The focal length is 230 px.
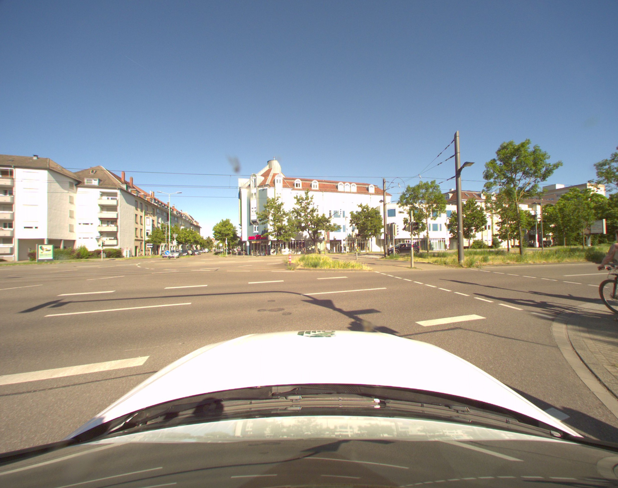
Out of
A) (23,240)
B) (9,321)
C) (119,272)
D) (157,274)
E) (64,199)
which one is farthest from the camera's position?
(64,199)

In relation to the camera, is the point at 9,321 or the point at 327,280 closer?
the point at 9,321

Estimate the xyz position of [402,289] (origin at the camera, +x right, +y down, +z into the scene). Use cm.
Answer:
(295, 153, 766)

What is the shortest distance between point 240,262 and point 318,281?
14.7 meters

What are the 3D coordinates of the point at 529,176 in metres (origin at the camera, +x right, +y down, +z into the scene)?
(15.07, -4.54, 16.10)

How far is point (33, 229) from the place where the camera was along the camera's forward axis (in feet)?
122

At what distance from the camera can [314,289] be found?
25.7 ft

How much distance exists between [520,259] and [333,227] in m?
31.6

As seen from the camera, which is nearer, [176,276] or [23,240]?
[176,276]

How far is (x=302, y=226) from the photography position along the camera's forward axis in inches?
1846

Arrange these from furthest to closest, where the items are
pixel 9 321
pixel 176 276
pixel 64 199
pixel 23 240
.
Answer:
pixel 64 199, pixel 23 240, pixel 176 276, pixel 9 321

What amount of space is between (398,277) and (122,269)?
66.2 ft

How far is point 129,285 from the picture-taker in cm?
940

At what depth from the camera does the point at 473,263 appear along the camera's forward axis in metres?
13.7

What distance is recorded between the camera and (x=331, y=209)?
52621mm

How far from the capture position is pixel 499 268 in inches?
514

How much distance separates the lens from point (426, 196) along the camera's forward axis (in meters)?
24.3

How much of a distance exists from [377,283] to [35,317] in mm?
9348

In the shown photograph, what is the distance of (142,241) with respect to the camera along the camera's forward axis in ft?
190

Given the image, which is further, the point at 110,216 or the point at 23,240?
the point at 110,216

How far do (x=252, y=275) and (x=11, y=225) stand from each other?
5290 cm

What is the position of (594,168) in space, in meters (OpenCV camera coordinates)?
(23.50, -6.12, 19.29)

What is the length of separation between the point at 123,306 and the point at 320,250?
4598cm
